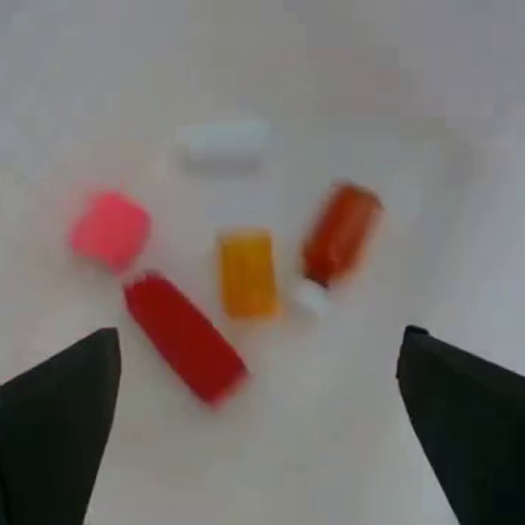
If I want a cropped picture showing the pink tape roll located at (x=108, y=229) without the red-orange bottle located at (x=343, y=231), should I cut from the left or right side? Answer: right
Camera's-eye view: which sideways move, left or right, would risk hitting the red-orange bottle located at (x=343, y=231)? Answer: right
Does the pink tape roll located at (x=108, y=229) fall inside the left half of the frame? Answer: yes
